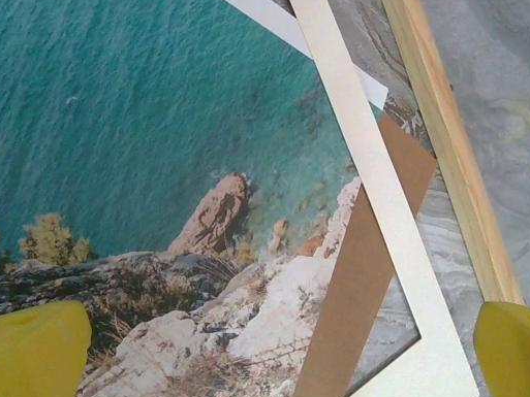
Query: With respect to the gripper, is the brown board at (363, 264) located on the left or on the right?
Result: Easy: right.
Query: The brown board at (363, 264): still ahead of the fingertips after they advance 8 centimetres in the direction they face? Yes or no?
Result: Yes.
